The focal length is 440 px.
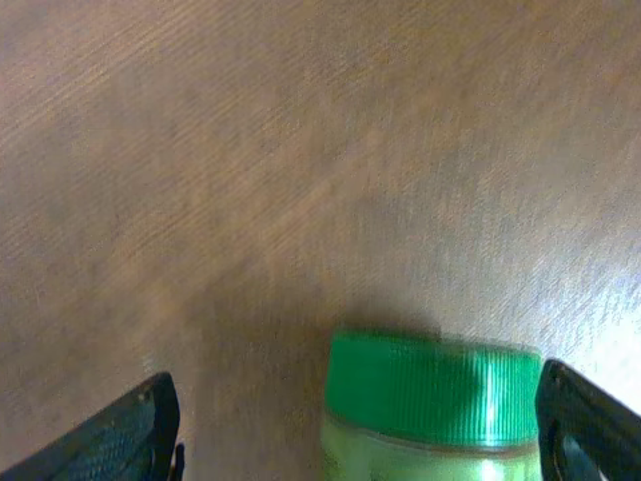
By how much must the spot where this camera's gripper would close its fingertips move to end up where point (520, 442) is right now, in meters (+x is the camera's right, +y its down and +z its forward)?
(0.054, 0.026, 0.028)

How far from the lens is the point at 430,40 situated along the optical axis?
193 millimetres

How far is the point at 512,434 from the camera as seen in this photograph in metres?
0.123

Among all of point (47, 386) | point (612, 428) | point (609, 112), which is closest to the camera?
point (612, 428)

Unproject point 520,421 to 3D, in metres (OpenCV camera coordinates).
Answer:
(0.059, 0.054, 0.124)

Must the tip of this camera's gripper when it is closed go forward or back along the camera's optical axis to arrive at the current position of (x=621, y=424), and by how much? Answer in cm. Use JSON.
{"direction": "back", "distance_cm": 2.8}

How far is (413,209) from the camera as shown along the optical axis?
0.182 m

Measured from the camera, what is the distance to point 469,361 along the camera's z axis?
0.411ft

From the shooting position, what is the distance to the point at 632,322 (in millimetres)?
178

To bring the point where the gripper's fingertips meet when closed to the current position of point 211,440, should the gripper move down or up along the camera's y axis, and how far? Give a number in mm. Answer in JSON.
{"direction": "down", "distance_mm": 43}

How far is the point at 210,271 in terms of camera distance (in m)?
0.176

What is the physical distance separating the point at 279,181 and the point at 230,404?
3.58 inches

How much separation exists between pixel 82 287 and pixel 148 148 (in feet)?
0.201

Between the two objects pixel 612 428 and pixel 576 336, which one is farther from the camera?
pixel 576 336

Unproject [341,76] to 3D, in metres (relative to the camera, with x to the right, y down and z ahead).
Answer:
(0.009, -0.072, 0.190)

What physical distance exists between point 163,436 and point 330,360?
7.4cm

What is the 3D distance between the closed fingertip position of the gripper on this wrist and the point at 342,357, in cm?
5.1

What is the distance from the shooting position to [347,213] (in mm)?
182

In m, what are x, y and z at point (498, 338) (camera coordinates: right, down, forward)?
(0.074, 0.041, 0.176)

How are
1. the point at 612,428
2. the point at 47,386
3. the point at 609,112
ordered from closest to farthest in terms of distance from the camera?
the point at 612,428, the point at 47,386, the point at 609,112

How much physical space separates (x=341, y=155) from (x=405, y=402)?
0.103m

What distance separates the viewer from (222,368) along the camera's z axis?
0.562ft

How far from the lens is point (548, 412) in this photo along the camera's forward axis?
0.307 ft

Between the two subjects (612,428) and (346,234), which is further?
(346,234)

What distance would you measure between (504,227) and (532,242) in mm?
14
